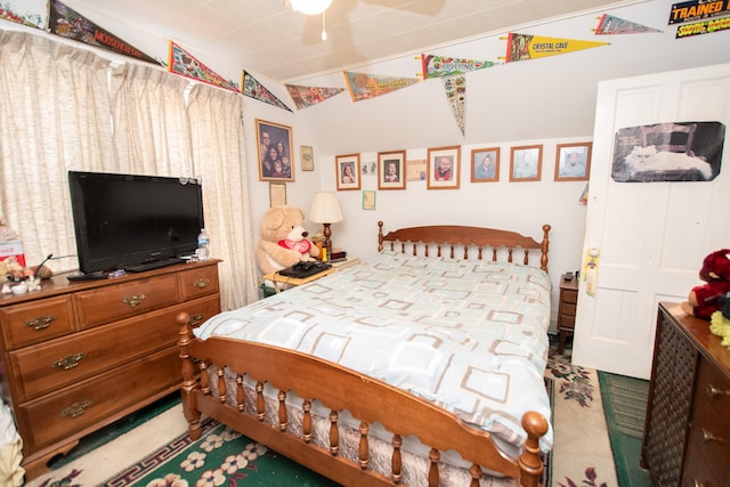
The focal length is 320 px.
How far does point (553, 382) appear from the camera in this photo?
2475mm

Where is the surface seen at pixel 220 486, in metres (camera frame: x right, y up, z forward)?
(-0.74, -1.24, 1.62)

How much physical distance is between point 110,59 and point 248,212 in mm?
1533

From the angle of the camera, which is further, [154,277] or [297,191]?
[297,191]

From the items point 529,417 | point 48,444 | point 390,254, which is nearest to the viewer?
point 529,417

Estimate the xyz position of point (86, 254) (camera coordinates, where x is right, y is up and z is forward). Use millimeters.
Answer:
(-1655, -68, 1885)

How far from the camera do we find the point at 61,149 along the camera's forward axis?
2043 millimetres

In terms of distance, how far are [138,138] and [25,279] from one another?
4.03ft

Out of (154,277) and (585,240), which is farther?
(585,240)

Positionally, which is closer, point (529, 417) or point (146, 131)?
point (529, 417)

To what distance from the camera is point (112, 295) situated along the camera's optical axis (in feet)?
6.31

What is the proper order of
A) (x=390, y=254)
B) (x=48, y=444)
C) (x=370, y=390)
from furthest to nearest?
(x=390, y=254)
(x=48, y=444)
(x=370, y=390)

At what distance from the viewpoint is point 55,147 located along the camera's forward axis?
6.66ft

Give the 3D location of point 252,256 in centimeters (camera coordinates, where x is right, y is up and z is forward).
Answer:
(-119, -13, 337)

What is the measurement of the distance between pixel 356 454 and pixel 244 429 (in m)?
0.69

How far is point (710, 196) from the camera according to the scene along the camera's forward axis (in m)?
2.17

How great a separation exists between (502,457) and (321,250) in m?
3.06

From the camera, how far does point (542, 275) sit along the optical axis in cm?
298

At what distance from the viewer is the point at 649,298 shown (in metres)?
2.41

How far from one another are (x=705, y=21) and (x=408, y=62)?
81.5 inches

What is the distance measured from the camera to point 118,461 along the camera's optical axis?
1801mm

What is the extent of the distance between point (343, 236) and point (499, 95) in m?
2.56

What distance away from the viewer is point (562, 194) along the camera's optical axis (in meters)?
3.18
